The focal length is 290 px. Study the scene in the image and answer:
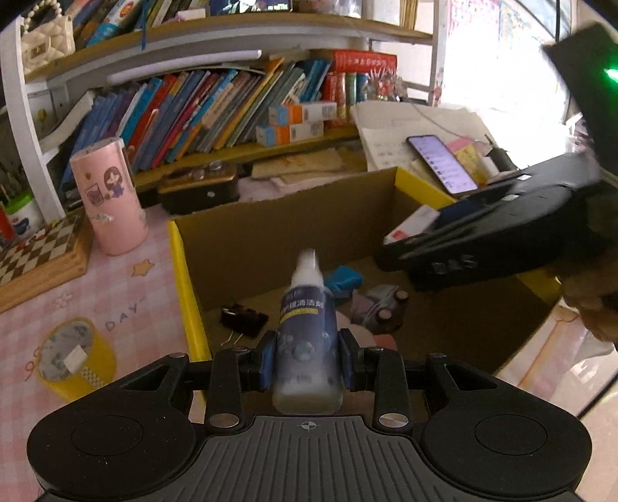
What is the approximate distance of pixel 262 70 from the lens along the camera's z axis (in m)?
0.52

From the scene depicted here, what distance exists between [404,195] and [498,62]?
160.4 cm

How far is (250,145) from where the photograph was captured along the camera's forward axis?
58.6 cm

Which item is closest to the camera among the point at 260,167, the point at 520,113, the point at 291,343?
the point at 291,343

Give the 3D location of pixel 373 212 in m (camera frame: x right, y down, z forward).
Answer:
(0.069, -0.059, 0.312)

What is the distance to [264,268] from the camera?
29.1cm

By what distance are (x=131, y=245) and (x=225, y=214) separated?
242 mm

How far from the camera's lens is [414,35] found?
531 mm

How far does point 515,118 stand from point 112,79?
1.93 meters

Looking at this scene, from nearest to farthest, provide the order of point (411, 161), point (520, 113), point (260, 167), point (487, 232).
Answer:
point (487, 232)
point (411, 161)
point (260, 167)
point (520, 113)

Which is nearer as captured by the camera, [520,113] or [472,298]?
[472,298]

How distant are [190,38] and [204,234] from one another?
0.49 meters

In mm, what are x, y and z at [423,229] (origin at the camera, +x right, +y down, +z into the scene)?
(79, -25, 191)

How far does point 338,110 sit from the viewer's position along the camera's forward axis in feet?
2.03

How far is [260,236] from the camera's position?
265mm

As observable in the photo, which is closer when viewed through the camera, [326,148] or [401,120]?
[401,120]

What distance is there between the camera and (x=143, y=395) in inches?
2.50

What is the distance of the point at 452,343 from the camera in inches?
10.08

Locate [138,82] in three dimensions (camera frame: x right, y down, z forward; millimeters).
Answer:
(-336, -359, 405)

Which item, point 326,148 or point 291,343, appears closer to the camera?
point 291,343

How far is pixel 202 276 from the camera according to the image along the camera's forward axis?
262 mm

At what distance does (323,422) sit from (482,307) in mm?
230

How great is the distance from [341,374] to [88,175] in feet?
1.26
